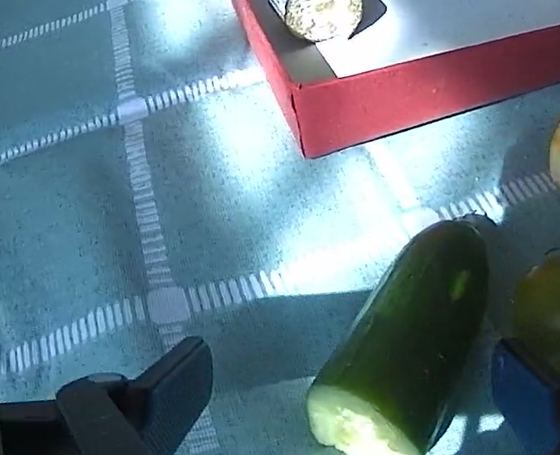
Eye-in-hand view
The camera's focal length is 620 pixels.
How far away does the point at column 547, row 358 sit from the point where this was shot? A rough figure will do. 15cm.
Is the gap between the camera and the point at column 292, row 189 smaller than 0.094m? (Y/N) N.
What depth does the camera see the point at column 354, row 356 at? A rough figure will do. 15cm.
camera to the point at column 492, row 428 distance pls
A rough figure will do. 16cm.
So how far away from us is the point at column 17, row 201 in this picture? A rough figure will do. 24cm.
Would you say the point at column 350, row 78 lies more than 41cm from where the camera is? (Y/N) N.
